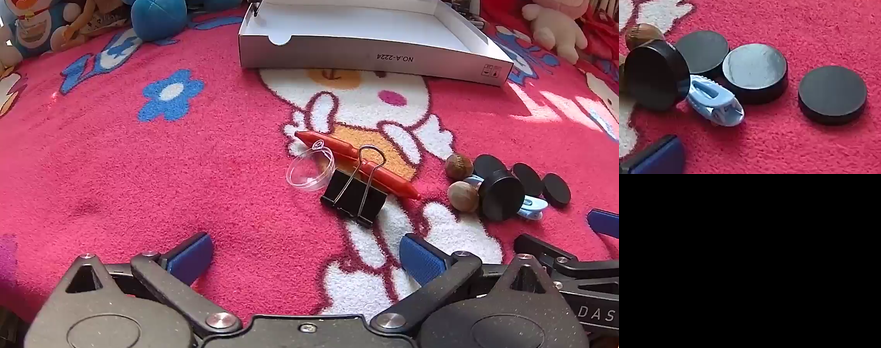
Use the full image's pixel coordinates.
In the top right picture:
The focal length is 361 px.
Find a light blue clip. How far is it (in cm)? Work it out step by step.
Location: (715, 104)
Opposite edges: (703, 118), (723, 87)
Size in the image = sqrt((723 - 703)**2 + (118 - 87)**2) = 37 px
True size ~ 1.7 cm
Depth = focal length * true size / size in the image = 361 * 1.7 / 37 = 16.6 cm
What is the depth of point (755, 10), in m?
0.226
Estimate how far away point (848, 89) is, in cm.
17.2
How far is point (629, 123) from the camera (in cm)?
15.8
